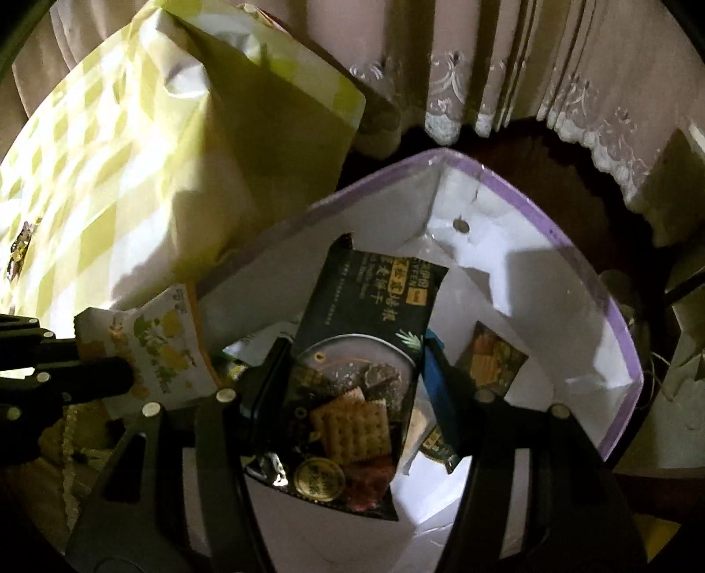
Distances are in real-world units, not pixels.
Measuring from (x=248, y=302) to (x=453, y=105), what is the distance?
0.88 metres

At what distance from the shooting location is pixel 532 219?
0.16 meters

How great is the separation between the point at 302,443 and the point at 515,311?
223 millimetres

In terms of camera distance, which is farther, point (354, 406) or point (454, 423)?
point (354, 406)

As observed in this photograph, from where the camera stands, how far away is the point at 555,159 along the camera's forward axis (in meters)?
1.02

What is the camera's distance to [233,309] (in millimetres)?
184

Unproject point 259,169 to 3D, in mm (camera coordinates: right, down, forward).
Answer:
(-129, -142, 325)

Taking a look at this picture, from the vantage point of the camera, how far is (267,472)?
0.259 ft

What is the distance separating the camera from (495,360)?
21.4 cm

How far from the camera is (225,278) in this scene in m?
0.15

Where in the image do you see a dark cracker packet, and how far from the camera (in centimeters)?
[365,334], 11.2 centimeters

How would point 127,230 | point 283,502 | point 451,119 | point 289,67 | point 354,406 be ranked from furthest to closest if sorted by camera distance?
point 451,119
point 289,67
point 283,502
point 127,230
point 354,406

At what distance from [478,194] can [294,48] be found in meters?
0.25

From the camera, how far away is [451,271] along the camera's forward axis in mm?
267

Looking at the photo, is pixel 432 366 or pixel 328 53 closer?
pixel 432 366

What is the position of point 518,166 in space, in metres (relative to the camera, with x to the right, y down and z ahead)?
(0.733, -0.492, 0.994)

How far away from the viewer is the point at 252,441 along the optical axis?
63mm

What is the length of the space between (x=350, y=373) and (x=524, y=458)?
220 millimetres
